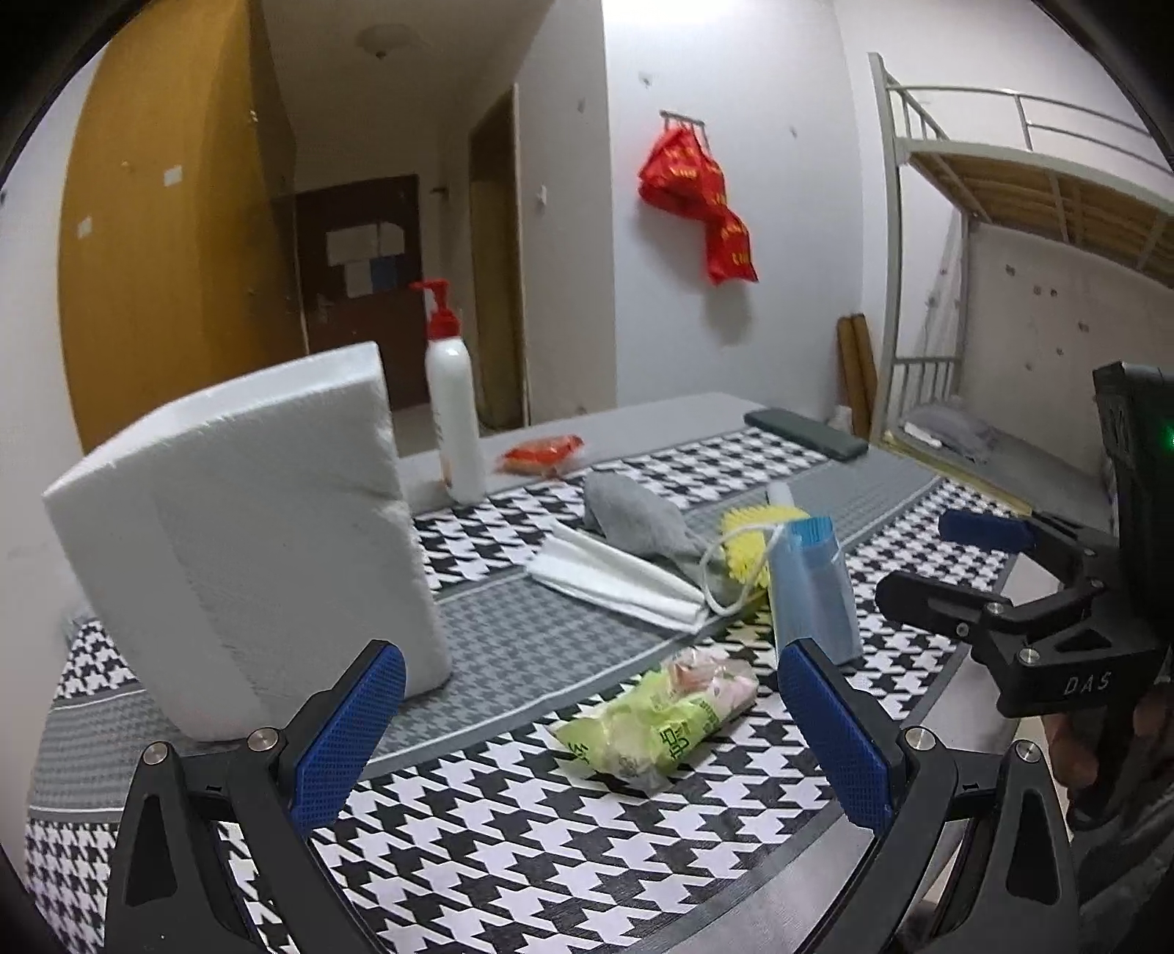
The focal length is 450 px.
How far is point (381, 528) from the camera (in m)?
0.166
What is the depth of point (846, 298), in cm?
189.0
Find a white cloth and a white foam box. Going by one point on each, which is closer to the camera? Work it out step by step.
White cloth: pixel (577, 564), depth ≈ 29.7 cm
White foam box: pixel (238, 538), depth ≈ 13.6 cm
Depths: 13.6 < 29.7
Answer: white foam box
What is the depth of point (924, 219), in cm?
142.6
